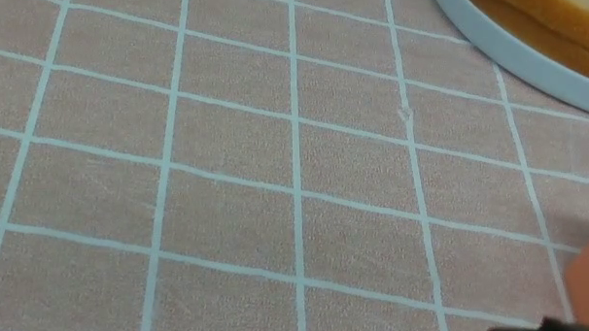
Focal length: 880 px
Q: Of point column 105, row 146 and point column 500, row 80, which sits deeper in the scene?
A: Of point column 105, row 146 and point column 500, row 80, the one farther from the camera is point column 500, row 80.
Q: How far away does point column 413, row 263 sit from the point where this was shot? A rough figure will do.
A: From the lens, point column 413, row 263 is about 32 centimeters away.
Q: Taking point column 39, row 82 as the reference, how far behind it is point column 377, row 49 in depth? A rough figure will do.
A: From the viewpoint, point column 377, row 49 is farther than point column 39, row 82 by approximately 7 centimeters.
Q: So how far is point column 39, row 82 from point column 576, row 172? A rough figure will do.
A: The 3D distance between point column 39, row 82 and point column 576, row 172 comes to 22 centimeters.
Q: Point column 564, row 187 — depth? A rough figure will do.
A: Judging by eye, point column 564, row 187 is 37 centimeters from the camera.
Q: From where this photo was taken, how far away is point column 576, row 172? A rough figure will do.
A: The camera is separated from point column 576, row 172 by 37 centimeters.
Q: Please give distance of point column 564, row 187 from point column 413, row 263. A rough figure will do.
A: Straight-line distance, point column 564, row 187 to point column 413, row 263: 9 centimeters.
